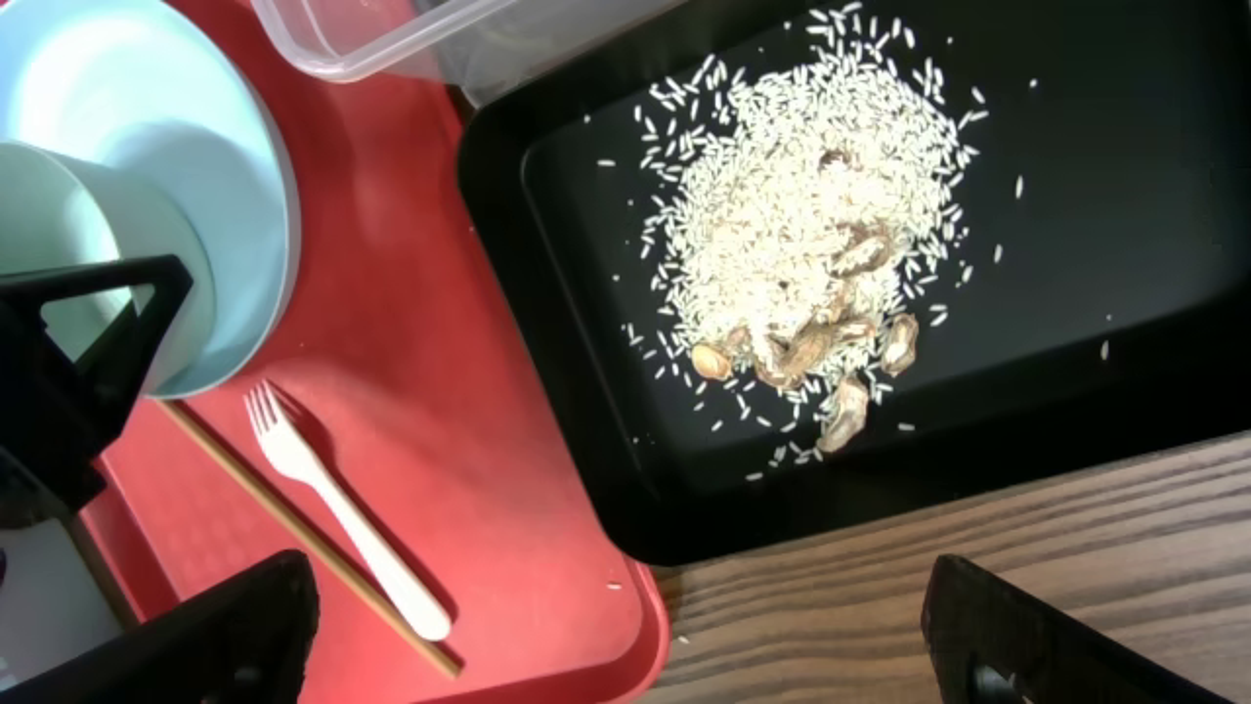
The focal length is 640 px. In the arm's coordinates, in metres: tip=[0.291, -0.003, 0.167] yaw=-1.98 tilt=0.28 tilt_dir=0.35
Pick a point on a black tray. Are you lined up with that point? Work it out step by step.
Black tray: pixel (1122, 139)
Spot straight below the gripper: (702, 343)
Error right in the picture ≈ 0.139 m
Error up in the picture ≈ 0.079 m
Picture right, in the arm's axes = (cos(yaw), sin(yaw)) = (cos(-1.98), sin(-1.98)) = (-0.398, -0.917)
Picture up, in the arm's axes = (-sin(yaw), cos(yaw)) = (0.917, -0.398)
Move = error right × picture right + error up × picture up = 0.139 × (-0.398, -0.917) + 0.079 × (0.917, -0.398) = (0.017, -0.159) m
Target = tip + move = (0.291, -0.003) + (0.017, -0.159) = (0.308, -0.162) m
Length of the move = √(0.017² + (-0.159)²) = 0.160 m
Lined up (within 0.02 m)? 0.160 ≥ 0.02, so no
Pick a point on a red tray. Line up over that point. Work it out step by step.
Red tray: pixel (393, 352)
Spot straight below the gripper: (702, 343)
Error right in the picture ≈ -0.144 m
Error up in the picture ≈ -0.013 m
Picture right, in the arm's axes = (cos(yaw), sin(yaw)) = (cos(-1.98), sin(-1.98)) = (-0.398, -0.917)
Picture up, in the arm's axes = (-sin(yaw), cos(yaw)) = (0.917, -0.398)
Move = error right × picture right + error up × picture up = -0.144 × (-0.398, -0.917) + (-0.013) × (0.917, -0.398) = (0.045, 0.137) m
Target = tip + move = (0.291, -0.003) + (0.045, 0.137) = (0.336, 0.134) m
Length of the move = √(0.045² + 0.137²) = 0.144 m
Lined up before the move (within 0.02 m)? 0.144 ≥ 0.02, so no
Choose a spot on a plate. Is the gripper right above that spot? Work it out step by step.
Plate: pixel (128, 96)
Spot straight below the gripper: (702, 343)
Error right in the picture ≈ -0.269 m
Error up in the picture ≈ 0.102 m
Picture right, in the arm's axes = (cos(yaw), sin(yaw)) = (cos(-1.98), sin(-1.98)) = (-0.398, -0.917)
Picture up, in the arm's axes = (-sin(yaw), cos(yaw)) = (0.917, -0.398)
Move = error right × picture right + error up × picture up = -0.269 × (-0.398, -0.917) + 0.102 × (0.917, -0.398) = (0.201, 0.206) m
Target = tip + move = (0.291, -0.003) + (0.201, 0.206) = (0.492, 0.203) m
Length of the move = √(0.201² + 0.206²) = 0.288 m
Lined up (within 0.02 m)? 0.288 ≥ 0.02, so no
